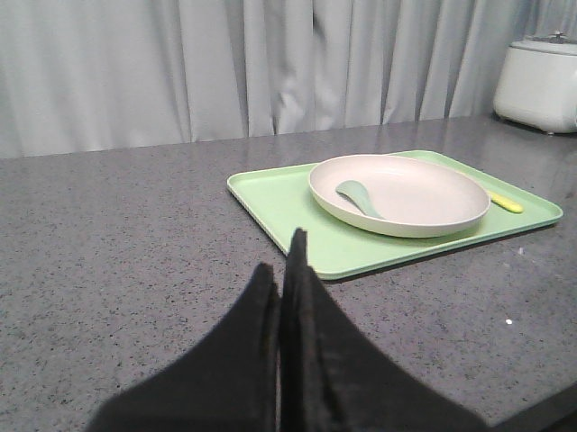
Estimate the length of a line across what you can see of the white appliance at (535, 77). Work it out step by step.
True span ≈ 18.9 cm
Opposite edges: (535, 38), (535, 127)
Span in the image = 127 - 38 = 89 px
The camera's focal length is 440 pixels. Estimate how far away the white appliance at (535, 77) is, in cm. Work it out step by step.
Distance from the camera = focal length · true span / span in the image = 440 · 18.9 / 89 = 93.4 cm
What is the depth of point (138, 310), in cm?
37.2
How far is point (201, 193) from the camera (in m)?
0.592
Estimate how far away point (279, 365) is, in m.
0.102
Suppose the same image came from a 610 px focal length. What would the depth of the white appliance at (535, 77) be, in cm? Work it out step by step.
Distance from the camera = focal length · true span / span in the image = 610 · 18.9 / 89 = 129.5 cm
